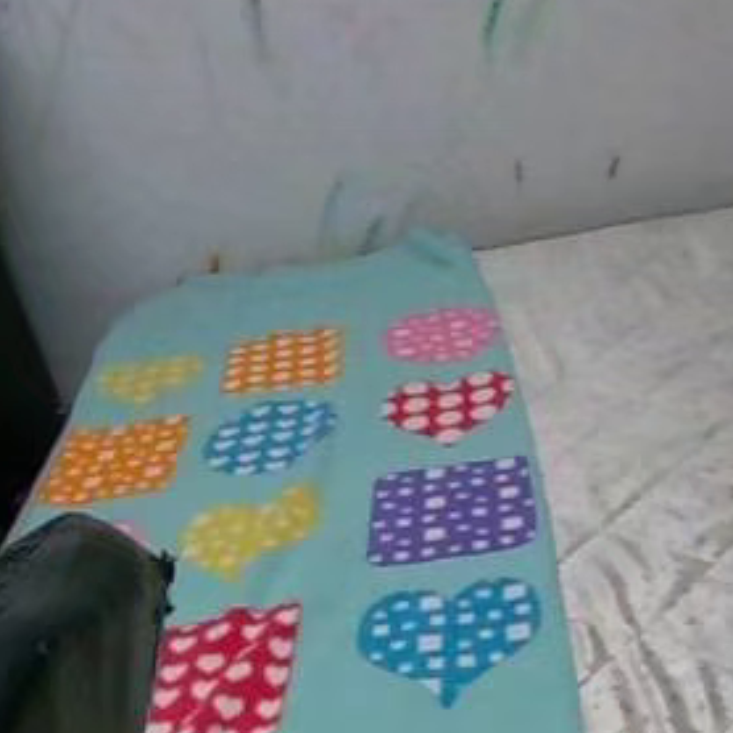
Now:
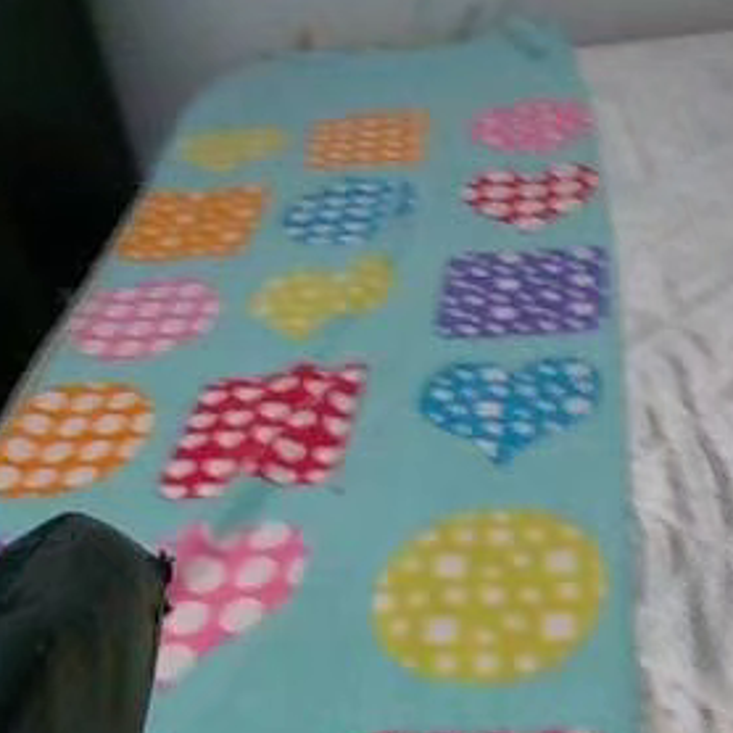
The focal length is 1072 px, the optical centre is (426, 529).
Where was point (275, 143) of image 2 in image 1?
[192, 371]
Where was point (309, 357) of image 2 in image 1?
[242, 599]
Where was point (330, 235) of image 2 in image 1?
[254, 464]
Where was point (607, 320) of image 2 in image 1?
[538, 533]
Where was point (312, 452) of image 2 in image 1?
[251, 706]
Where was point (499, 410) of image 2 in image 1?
[440, 642]
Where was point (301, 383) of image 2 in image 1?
[235, 629]
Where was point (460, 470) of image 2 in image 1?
[406, 714]
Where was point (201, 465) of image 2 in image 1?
hidden
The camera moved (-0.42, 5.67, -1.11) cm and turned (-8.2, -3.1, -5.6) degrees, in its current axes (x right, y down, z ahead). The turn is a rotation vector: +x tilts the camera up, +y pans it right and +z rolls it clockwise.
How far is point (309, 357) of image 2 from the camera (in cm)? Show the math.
Match in image 1: (242, 599)
Lens distortion: small
With the camera's turn undone = (242, 599) rotated by (8.2, 3.1, 5.6) degrees = (302, 430)
Shift in y = 430 - 357 = 73 px
Pixels from centre = 430 - 529 = -99 px
Depth = (focal length · move down - pixels from centre · move ahead) / shift = (1072 · 5.67 - (-99) · (-1.11)) / 73 = (6078.24 - 109.89) / 73 = 5968.35 / 73 = 81.8 cm
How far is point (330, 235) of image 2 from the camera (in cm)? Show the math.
Match in image 1: (254, 464)
Lens distortion: small
With the camera's turn undone = (254, 464) rotated by (8.2, 3.1, 5.6) degrees = (325, 295)
Shift in y = 295 - 235 = 60 px
Pixels from centre = 295 - 529 = -234 px
Depth = (focal length · move down - pixels from centre · move ahead) / shift = (1072 · 5.67 - (-234) · (-1.11)) / 60 = (6078.24 - 259.74) / 60 = 5818.5 / 60 = 97.0 cm
